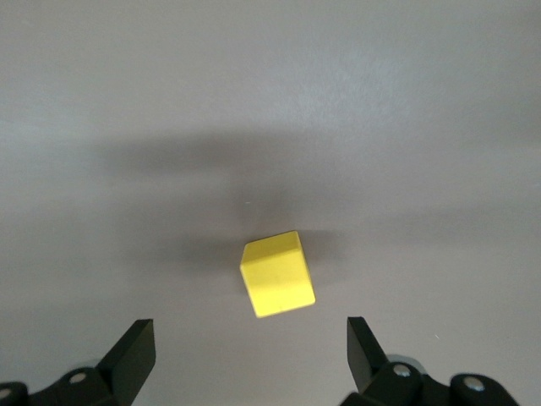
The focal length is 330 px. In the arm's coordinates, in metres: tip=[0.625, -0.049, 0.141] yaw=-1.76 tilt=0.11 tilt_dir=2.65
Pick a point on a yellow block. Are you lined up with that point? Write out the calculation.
Yellow block: pixel (273, 264)
Where the gripper would land: (260, 258)
Offset right in the image ~ 0.010 m
Offset up in the image ~ -0.003 m
Image right, in the arm's axes = (cos(yaw), sin(yaw)) = (cos(-1.76), sin(-1.76)) = (-0.188, -0.982)
Image up, in the arm's axes = (-sin(yaw), cos(yaw)) = (0.982, -0.188)
Move = offset right * image right + offset up * image up = 0.010 * (-0.188, -0.982) + (-0.003) * (0.982, -0.188) = (-0.005, -0.009) m
Goal = tip + move = (0.625, -0.049) + (-0.005, -0.009) = (0.620, -0.058) m
Length of the move = sqrt((-0.005)**2 + (-0.009)**2) = 0.010 m
Lined up (within 0.02 m)? 0.010 < 0.02, so yes
